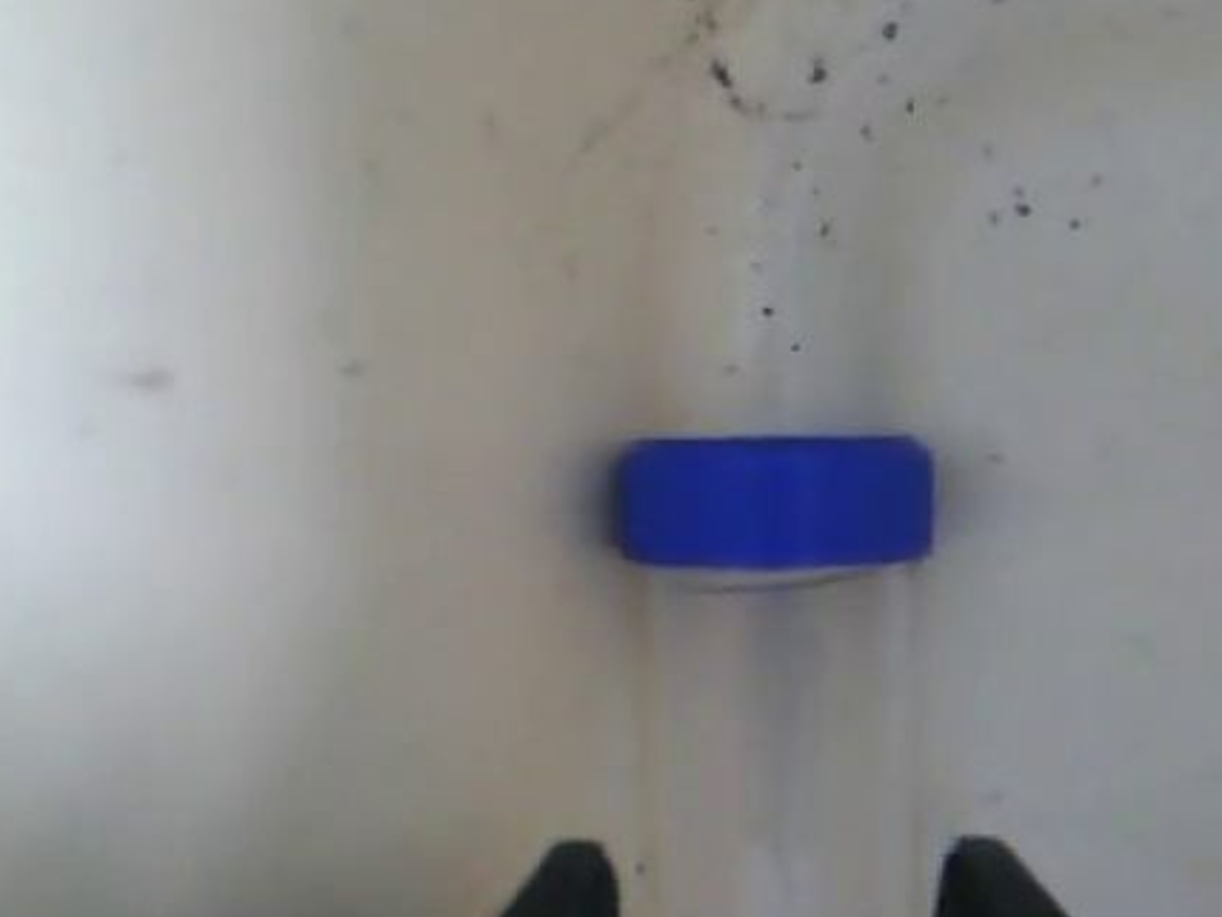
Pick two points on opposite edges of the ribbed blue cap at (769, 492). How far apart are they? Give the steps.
Real size ≈ 1.1 cm
Endpoints: (768, 439), (771, 570)
Size in the image = √((771 - 768)² + (570 - 439)²) = 131 px
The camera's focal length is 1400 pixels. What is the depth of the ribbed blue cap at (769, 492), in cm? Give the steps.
Distance = focal length × real size / size in the image = 1400 × 1.1 / 131 = 11.8 cm
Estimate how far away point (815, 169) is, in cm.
13.6
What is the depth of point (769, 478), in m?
0.117
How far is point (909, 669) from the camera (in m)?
0.141
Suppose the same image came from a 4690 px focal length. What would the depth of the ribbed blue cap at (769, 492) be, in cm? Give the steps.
Distance = focal length × real size / size in the image = 4690 × 1.1 / 131 = 39.4 cm
